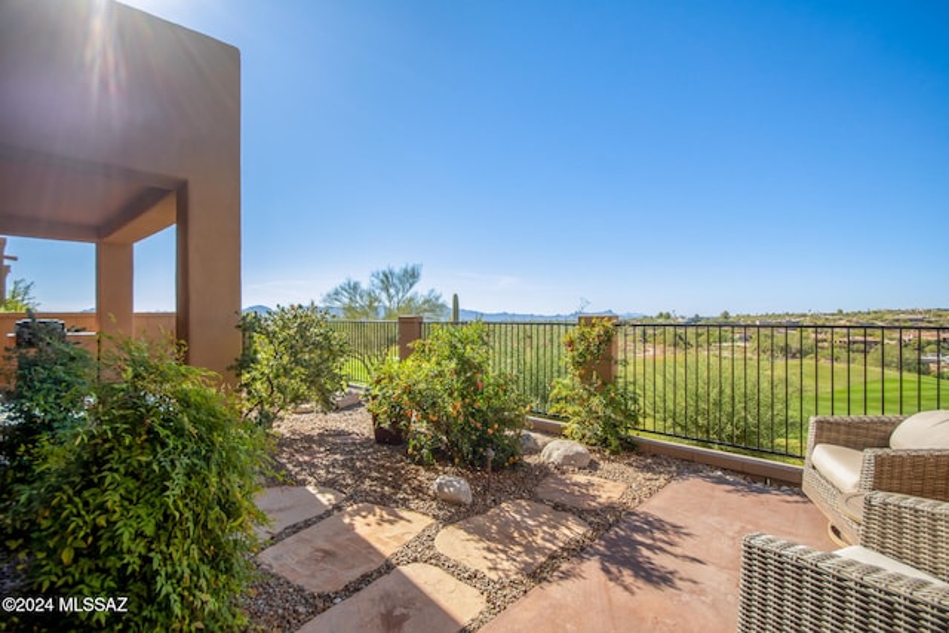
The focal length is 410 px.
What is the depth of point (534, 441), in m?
4.523
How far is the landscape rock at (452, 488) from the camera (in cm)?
311.1
